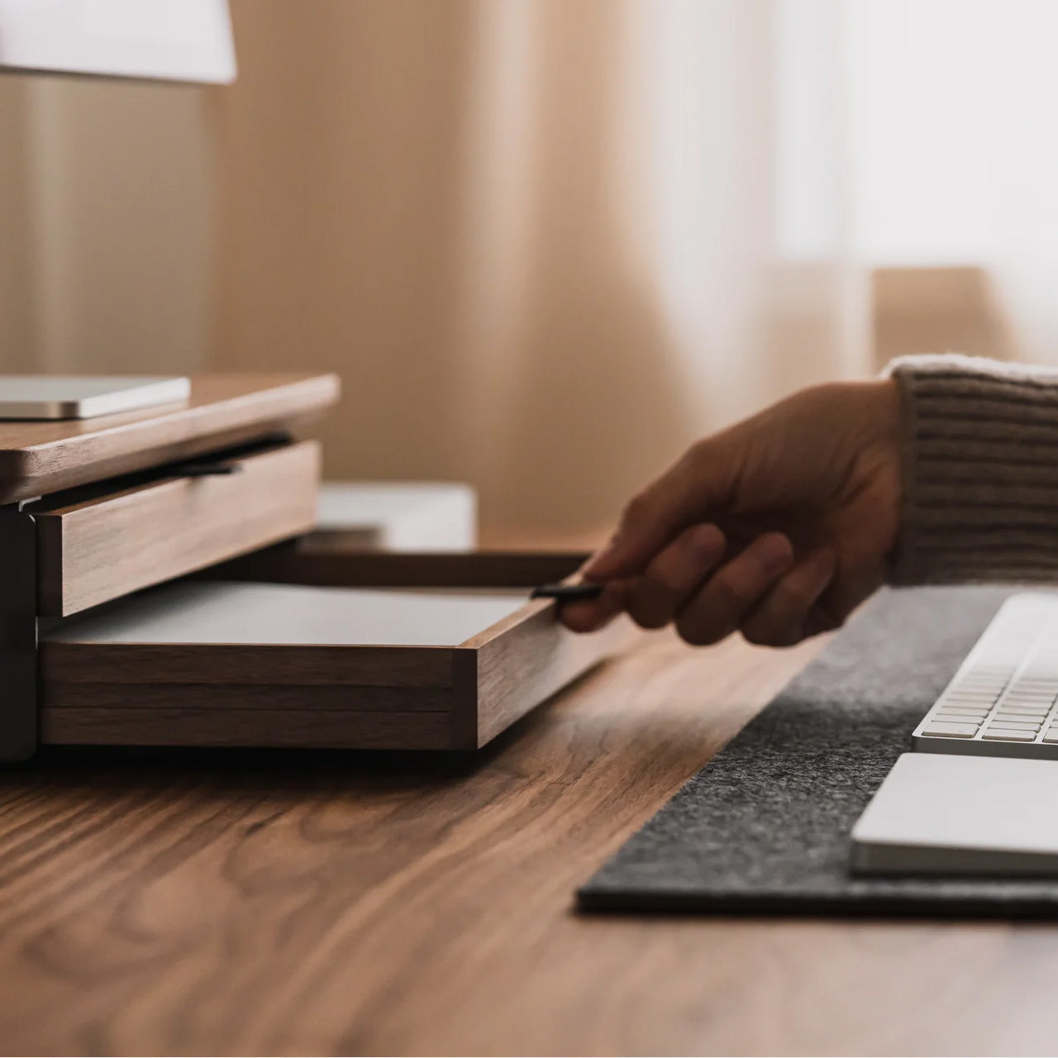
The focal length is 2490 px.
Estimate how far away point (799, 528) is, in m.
1.072
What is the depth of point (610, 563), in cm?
101.3
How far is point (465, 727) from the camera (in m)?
0.852
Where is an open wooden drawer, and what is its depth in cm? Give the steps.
Pixel: (320, 656)
Edge pixels: (45, 677), (633, 631)
Size in the image = sqrt((633 - 45)**2 + (677 - 631)**2) = 590 px
Real size ~ 20.5 cm
Depth = focal length * real size / size in the image = 2490 * 20.5 / 590 = 86.5 cm
